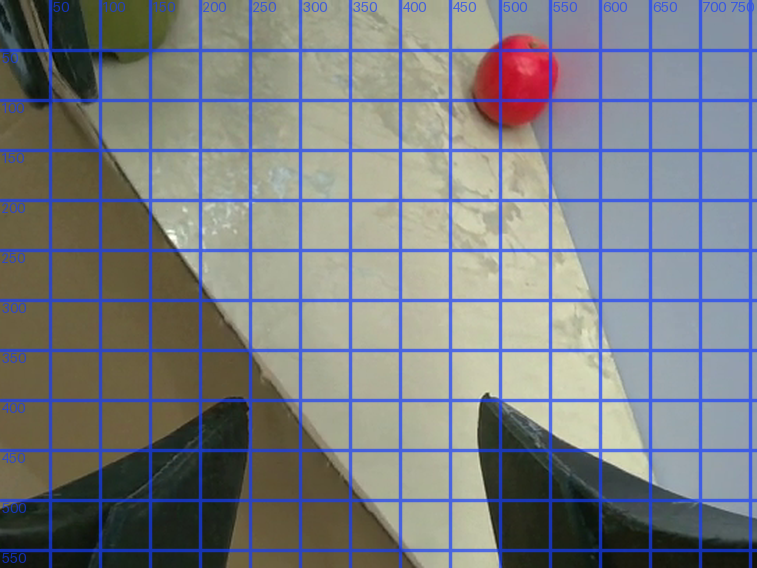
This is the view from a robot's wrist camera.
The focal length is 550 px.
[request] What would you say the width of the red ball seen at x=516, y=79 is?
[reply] Close to 7.5 centimetres.
